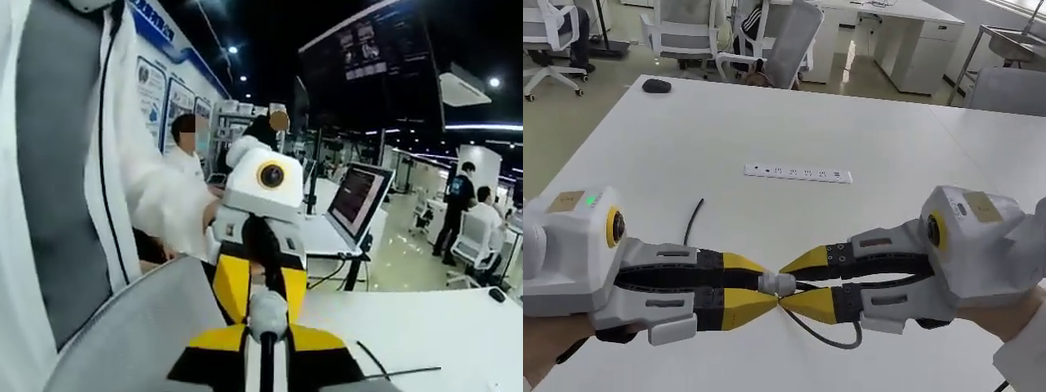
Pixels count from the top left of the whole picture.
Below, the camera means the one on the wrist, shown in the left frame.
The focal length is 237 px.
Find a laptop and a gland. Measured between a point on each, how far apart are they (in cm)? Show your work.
Laptop: at (360, 203), depth ≈ 68.0 cm
Gland: at (268, 312), depth ≈ 12.0 cm
Gap across the image ≈ 29.2 cm
Depth gap = 68.0 - 12.0 = 56.0 cm
Total distance = √(gap across the image² + depth gap²) = √(29.2² + 56.0²) = 63.2 cm
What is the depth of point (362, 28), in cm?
45.4
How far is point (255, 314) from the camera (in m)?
0.122
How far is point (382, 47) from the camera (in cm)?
42.4
